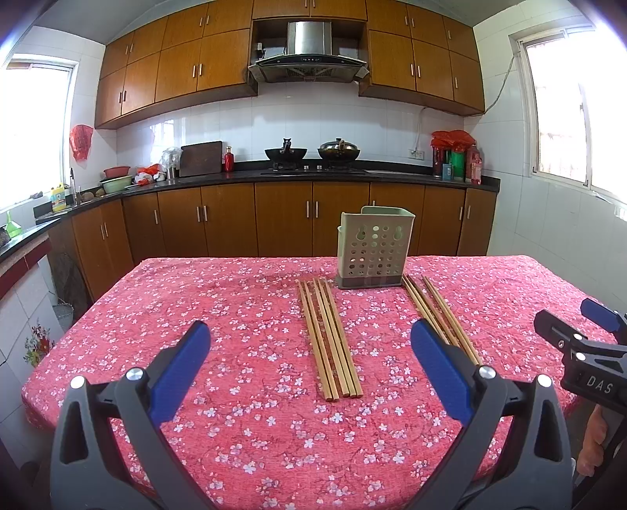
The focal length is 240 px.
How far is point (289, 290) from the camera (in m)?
0.423
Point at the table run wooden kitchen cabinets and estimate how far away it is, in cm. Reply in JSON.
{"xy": [274, 224], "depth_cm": 155.9}
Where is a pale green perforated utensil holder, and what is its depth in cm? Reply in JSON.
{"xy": [374, 247], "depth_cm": 40.7}
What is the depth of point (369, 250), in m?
0.408
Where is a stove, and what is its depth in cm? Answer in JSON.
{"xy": [313, 171], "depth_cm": 154.7}
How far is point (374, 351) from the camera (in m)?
0.283
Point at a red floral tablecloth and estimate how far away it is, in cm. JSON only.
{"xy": [235, 314], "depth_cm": 35.4}
